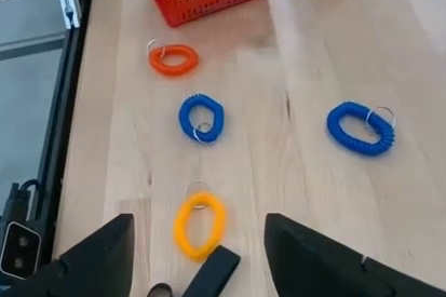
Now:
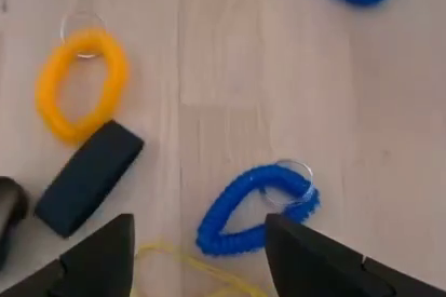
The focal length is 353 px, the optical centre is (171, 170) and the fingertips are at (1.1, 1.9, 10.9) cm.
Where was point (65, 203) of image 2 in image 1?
out of view
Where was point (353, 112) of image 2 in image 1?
[380, 228]
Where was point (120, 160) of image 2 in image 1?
[227, 269]
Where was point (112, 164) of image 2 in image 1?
[223, 272]
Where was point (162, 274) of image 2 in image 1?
out of view
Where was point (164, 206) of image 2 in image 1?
out of view
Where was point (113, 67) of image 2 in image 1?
[216, 212]
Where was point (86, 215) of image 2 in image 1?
out of view
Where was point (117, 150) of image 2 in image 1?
[225, 263]
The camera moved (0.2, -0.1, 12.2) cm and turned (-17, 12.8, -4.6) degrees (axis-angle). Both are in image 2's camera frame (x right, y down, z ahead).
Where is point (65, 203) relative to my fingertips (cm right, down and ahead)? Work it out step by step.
In image 1: out of view, so can't triangulate
Depth by eye ~ 16.0 cm
Right of the camera = (x - centre x) * depth / focal length = (65 - 171) * 16.0 / 353 = -4.8 cm
Down from the camera = (y - centre y) * depth / focal length = (203 - 170) * 16.0 / 353 = 1.5 cm
Offset = (right, down, depth) - fingertips = (-4.8, 1.5, 16.0) - (1.1, 1.9, 10.9) = (-5.9, -0.4, 5.1) cm
Is that point where the fingertips would close? no
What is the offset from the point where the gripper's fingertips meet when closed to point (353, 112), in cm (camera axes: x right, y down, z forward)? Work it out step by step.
In image 1: (380, 228)
Lens distortion: small
Without the rotation = (380, 228) rotated by (17, -12.8, 4.6) degrees = (282, 134)
Parallax in x = 282 - 353 = -71 px
Pixels from centre = 282 - 171 = 111 px
Depth = (focal length * move right - pixels from centre * move ahead) / parallax = (353 * 0.2 - 111 * 12.2) / (-71) = (70.6 - 1354.2) / (-71) = -1283.6 / (-71) = 18.1 cm
Right of the camera = (x - centre x) * depth / focal length = (353 - 171) * 18.1 / 353 = 9.3 cm
Down from the camera = (y - centre y) * depth / focal length = (112 - 170) * 18.1 / 353 = -3.0 cm
Offset = (right, down, depth) - fingertips = (9.3, -3.0, 18.1) - (1.1, 1.9, 10.9) = (8.2, -4.9, 7.2) cm
Is that point where the fingertips would close? no
